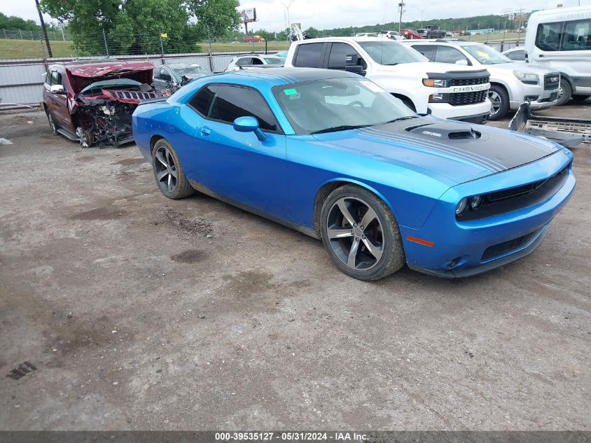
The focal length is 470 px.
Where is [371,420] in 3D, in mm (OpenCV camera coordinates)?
(380, 999, 2375)

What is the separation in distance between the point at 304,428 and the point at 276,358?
59 cm

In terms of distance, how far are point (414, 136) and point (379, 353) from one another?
1950mm

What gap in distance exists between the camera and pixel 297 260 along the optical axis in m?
4.22

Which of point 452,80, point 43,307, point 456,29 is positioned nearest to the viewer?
point 43,307

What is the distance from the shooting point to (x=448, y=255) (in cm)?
321

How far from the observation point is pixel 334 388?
261 centimetres

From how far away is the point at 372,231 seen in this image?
12.2 feet

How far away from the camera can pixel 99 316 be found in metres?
3.41

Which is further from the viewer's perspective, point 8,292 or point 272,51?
point 272,51

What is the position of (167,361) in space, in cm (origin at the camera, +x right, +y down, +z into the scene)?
(-78, 85, 289)

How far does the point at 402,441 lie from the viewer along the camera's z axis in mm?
2246

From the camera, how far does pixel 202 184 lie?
17.6 ft

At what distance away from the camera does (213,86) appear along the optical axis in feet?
17.0

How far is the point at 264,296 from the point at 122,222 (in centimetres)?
251

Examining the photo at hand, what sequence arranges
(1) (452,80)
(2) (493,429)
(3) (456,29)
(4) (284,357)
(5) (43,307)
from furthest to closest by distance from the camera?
1. (3) (456,29)
2. (1) (452,80)
3. (5) (43,307)
4. (4) (284,357)
5. (2) (493,429)

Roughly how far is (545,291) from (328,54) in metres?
6.87

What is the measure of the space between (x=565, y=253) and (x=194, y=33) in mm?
39391

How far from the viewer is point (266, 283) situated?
3818 mm

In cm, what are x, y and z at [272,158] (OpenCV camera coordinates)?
(-21, -56, 421)

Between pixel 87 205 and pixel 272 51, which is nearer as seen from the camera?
pixel 87 205

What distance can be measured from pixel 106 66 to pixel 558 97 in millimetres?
10819

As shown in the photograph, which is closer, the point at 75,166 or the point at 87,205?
the point at 87,205
